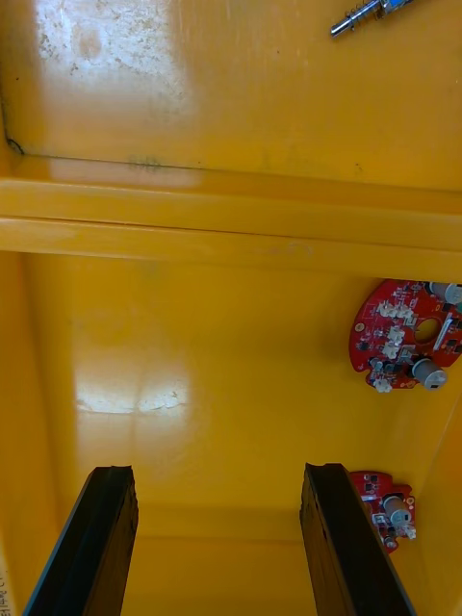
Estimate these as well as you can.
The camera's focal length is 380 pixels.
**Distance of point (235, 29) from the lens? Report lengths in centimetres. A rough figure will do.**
19 centimetres.

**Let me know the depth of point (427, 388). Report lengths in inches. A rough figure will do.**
10 inches.

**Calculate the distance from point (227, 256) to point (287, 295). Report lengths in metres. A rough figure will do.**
0.09 metres.

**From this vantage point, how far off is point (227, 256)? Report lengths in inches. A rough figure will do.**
6 inches.

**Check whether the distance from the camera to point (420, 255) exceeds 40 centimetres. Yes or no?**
No.

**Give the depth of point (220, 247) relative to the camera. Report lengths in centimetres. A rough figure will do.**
16 centimetres.

